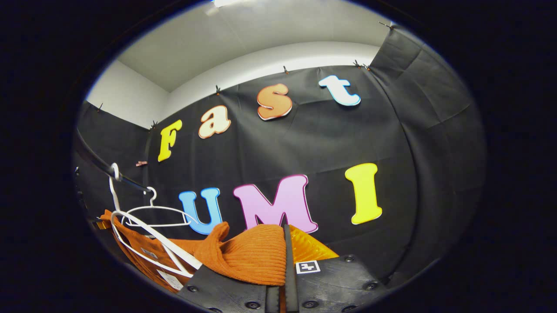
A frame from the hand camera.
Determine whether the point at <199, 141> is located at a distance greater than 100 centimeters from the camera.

No

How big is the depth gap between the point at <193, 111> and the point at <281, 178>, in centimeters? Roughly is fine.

24 centimeters

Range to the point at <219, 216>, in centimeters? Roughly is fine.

57 centimeters

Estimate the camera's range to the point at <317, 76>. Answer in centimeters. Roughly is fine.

69 centimeters

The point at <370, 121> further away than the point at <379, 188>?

Yes

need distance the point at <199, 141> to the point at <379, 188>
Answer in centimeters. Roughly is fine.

95 centimeters

